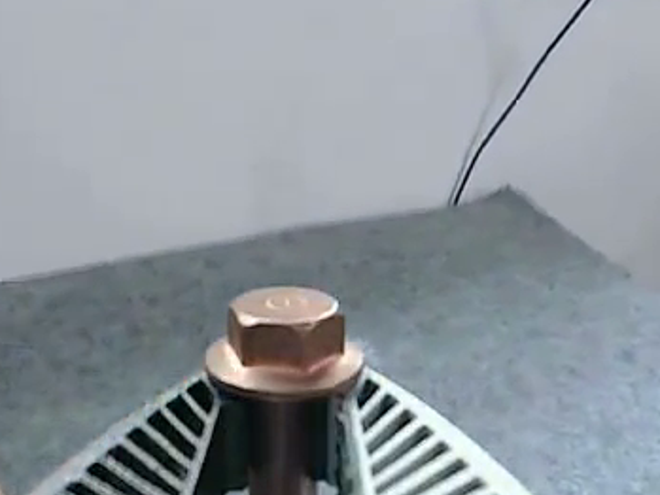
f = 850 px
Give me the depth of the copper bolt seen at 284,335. 0.116 m
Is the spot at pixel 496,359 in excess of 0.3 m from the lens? yep
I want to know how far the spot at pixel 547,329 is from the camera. 0.687 m
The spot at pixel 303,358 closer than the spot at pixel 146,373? yep
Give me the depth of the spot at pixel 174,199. 0.642 m
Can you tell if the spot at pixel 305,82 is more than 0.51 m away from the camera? yep
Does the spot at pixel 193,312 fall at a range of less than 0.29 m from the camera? nope
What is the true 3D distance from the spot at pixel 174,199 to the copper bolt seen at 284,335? 0.540 m
